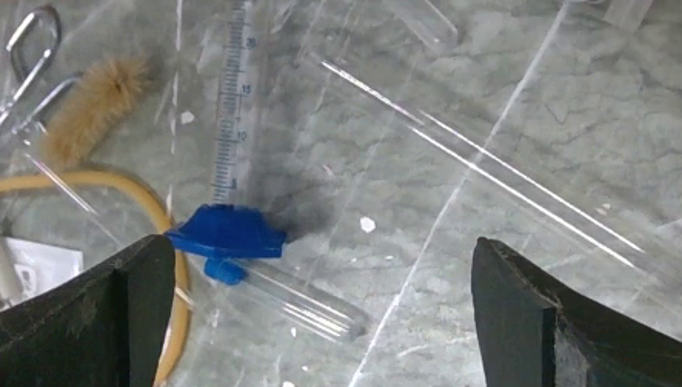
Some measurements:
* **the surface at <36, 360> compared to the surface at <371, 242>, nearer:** the surface at <36, 360>
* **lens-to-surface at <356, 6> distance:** 27.8 cm
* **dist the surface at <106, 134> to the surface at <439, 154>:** 19.7 cm
